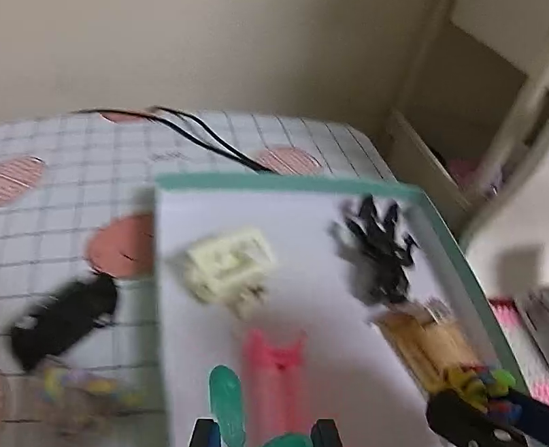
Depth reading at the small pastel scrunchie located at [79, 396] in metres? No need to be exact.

Its depth is about 0.18m.

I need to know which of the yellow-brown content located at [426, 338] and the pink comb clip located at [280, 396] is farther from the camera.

the yellow-brown content

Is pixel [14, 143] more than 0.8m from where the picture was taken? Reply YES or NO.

NO

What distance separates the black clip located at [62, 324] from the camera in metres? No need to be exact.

0.20m, roughly.

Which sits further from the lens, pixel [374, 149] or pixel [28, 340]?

Looks like pixel [374, 149].

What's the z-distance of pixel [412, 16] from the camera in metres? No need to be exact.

About 0.49m from the camera.

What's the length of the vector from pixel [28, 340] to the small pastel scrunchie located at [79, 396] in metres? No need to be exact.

Just about 0.04m.

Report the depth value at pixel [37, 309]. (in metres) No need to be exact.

0.20m.

